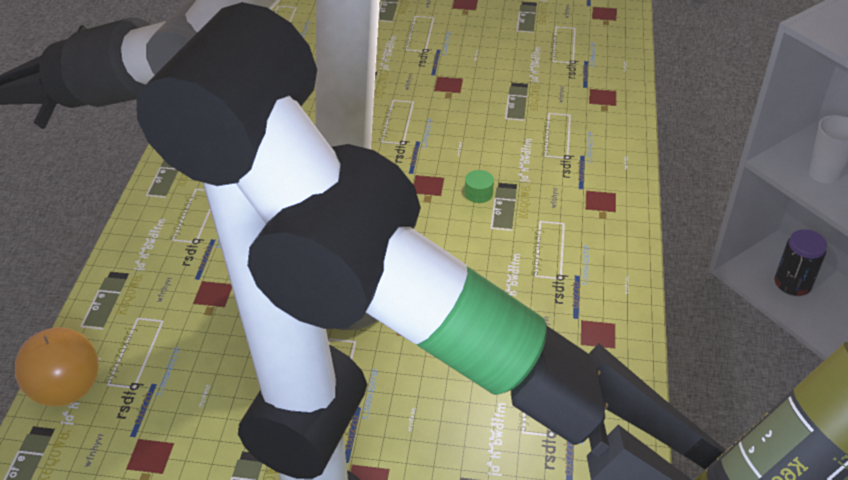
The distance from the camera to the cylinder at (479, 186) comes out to 1.15 m.
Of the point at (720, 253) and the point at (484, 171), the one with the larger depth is the point at (720, 253).
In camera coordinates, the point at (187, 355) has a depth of 1.00 m.
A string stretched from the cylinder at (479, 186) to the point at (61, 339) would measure 0.48 m.
